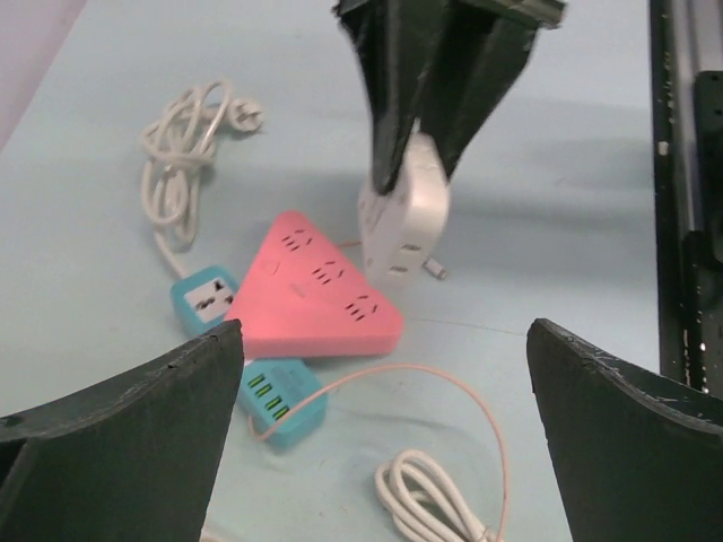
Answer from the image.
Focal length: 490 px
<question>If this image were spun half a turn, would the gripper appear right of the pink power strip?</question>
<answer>No.</answer>
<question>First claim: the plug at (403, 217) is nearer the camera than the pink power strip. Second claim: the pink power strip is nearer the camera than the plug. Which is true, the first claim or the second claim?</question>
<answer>The first claim.</answer>
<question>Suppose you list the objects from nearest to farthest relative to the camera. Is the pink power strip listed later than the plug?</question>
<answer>Yes.</answer>
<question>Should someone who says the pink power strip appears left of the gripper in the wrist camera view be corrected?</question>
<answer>No.</answer>
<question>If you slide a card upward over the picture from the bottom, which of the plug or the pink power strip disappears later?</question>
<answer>The plug.</answer>
